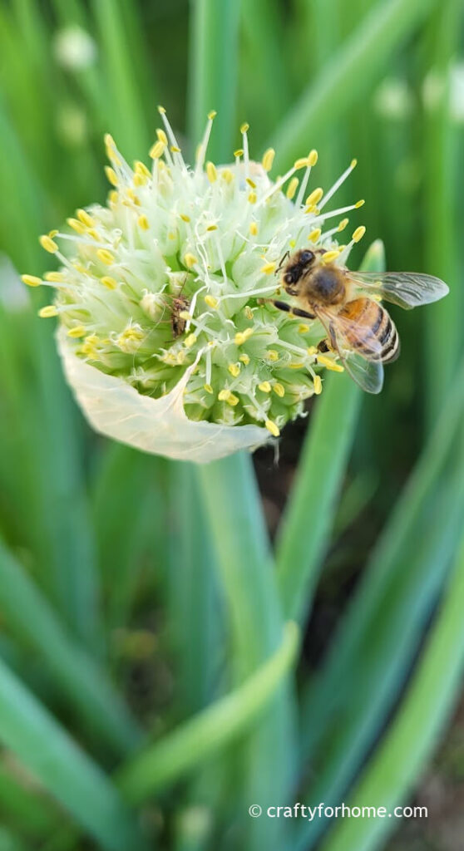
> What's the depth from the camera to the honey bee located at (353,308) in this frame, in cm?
12.3 centimetres.
